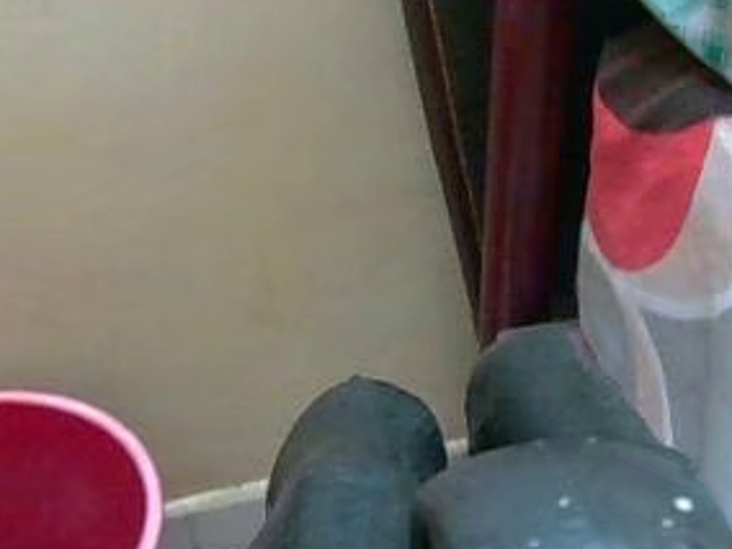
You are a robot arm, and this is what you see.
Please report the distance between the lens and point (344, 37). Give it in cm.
68.4cm
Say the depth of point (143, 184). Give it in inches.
28.6in
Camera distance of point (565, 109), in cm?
59.6cm
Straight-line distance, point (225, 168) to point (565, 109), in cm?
24.7cm
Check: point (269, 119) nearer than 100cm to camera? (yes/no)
Yes
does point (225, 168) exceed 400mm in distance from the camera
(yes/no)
Yes
